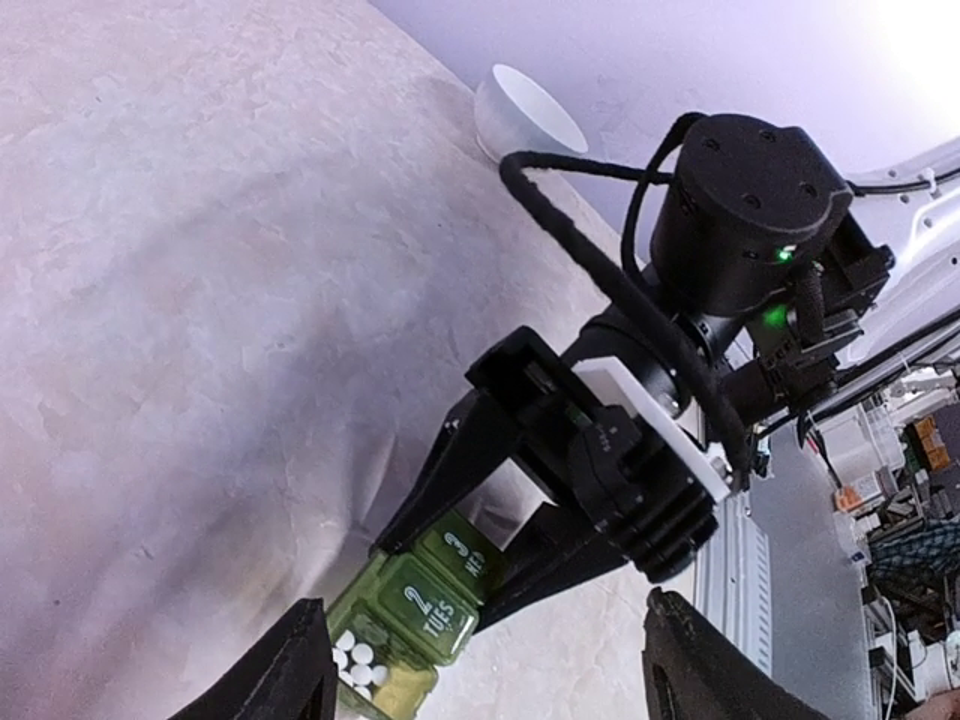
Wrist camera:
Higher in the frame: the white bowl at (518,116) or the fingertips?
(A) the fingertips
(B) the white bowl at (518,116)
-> B
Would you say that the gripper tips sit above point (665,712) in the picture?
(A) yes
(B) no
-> A
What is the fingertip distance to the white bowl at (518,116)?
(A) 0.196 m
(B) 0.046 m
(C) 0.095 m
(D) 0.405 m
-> D
